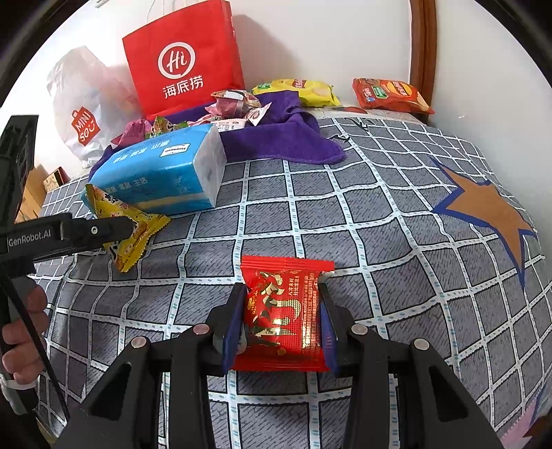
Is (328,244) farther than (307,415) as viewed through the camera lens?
Yes

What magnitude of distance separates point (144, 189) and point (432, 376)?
8.85 inches

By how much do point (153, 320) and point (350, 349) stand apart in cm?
12.0

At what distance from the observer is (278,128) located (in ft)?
0.695

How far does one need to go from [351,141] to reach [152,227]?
24.2 cm

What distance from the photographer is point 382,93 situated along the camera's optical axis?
0.354 meters

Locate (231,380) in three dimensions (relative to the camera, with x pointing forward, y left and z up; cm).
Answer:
(9.2, 2.6, -7.8)

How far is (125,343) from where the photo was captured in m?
0.103

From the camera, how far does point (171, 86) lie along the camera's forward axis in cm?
31.9

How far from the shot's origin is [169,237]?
0.167 metres

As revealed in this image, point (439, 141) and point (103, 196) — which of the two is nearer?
point (103, 196)

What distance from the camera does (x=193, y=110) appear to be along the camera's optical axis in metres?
0.355

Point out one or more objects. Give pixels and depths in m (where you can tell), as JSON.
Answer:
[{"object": "red snack packet", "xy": [283, 312], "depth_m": 0.098}, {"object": "orange chip bag", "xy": [390, 94], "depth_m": 0.354}, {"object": "yellow chip bag", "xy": [300, 91]}, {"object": "grey checked bedcover", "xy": [379, 224], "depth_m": 0.152}]

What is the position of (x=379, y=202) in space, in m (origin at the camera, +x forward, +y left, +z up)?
(0.166, -0.084, 0.027)

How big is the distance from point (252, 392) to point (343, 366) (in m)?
0.056

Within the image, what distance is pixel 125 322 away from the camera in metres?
0.112

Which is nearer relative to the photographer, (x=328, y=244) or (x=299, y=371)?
(x=299, y=371)

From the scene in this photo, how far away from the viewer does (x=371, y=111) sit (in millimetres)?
370
